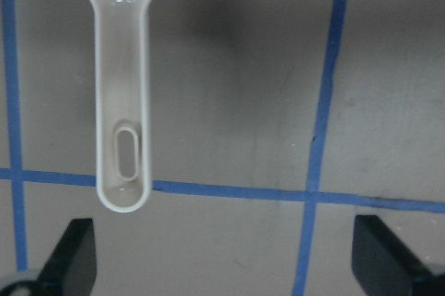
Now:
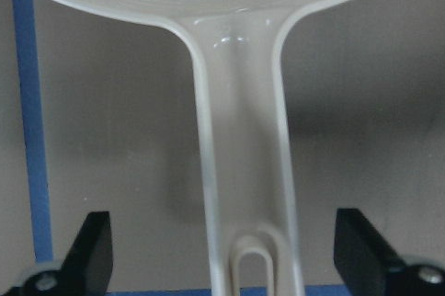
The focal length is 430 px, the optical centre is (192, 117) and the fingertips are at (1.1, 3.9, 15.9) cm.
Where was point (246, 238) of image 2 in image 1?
[123, 123]
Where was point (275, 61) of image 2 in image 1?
[141, 20]
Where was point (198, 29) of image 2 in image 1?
out of view
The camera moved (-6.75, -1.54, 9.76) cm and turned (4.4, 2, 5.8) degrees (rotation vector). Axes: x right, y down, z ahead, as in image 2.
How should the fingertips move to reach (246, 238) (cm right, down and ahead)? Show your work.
Same point in image 1: (123, 123)
Lens distortion: small
Corrected for the turn = (123, 123) rotated by (-4.4, -2, -5.8) degrees = (110, 164)
Disparity in x = 110 - 246 = -136 px
Pixels from centre = 110 - 192 = -82 px
Depth = (focal length * move right - pixels from centre * move ahead) / disparity = (430 * (-6.75) - (-82) * 9.76) / (-136) = (-2902.5 - (-800.32)) / (-136) = -2102.18 / (-136) = 15.5 cm
Right of the camera = (x - centre x) * depth / focal length = (246 - 192) * 15.5 / 430 = 1.9 cm
Down from the camera = (y - centre y) * depth / focal length = (238 - 117) * 15.5 / 430 = 4.4 cm
Offset = (right, down, depth) - fingertips = (1.9, 4.4, 15.5) - (1.1, 3.9, 15.9) = (0.8, 0.5, -0.4) cm
Would closing now pinch that exact spot? yes
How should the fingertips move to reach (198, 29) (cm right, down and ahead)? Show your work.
Same point in image 1: out of view, so can't triangulate
Depth: about 15.4 cm
Right of the camera = (x - centre x) * depth / focal length = (198 - 192) * 15.4 / 430 = 0.2 cm
Down from the camera = (y - centre y) * depth / focal length = (29 - 117) * 15.4 / 430 = -3.2 cm
Offset = (right, down, depth) - fingertips = (0.2, -3.2, 15.4) - (1.1, 3.9, 15.9) = (-0.9, -7.1, -0.5) cm
Would closing now pinch that exact spot? no
